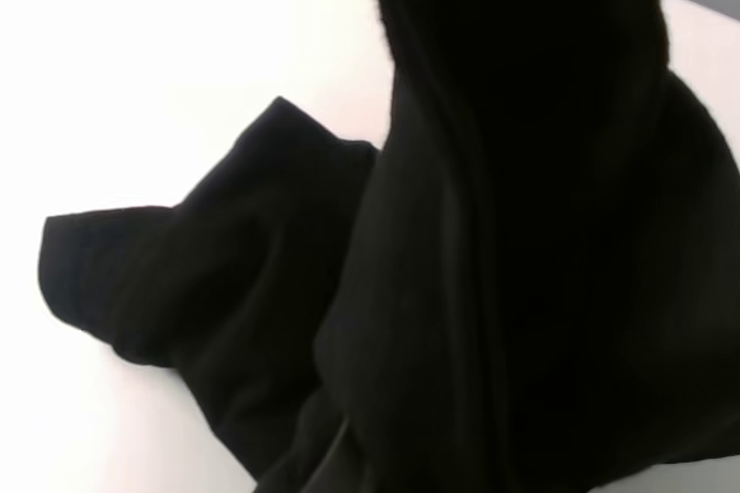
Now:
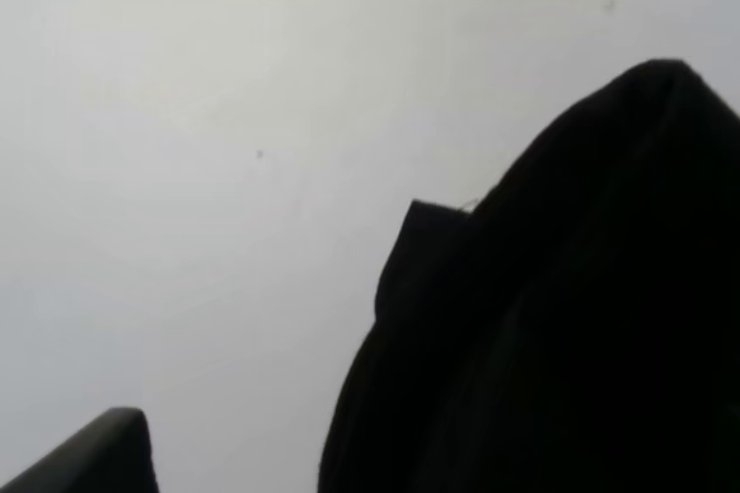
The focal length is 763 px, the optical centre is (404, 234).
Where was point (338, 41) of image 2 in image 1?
out of view
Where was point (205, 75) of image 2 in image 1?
out of view
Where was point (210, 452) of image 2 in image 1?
out of view
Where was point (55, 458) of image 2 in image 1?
on the gripper
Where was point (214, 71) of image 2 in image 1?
out of view
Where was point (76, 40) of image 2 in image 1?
out of view
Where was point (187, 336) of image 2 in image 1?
out of view
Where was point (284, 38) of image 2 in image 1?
out of view
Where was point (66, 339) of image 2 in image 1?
out of view
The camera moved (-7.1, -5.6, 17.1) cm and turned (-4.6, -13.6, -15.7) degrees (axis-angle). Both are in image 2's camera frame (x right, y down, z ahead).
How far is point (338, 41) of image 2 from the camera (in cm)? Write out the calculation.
In image 1: out of view, so can't triangulate
Depth ≈ 27.6 cm
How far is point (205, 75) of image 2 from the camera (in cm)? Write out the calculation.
In image 1: out of view, so can't triangulate
Depth ≈ 28.8 cm
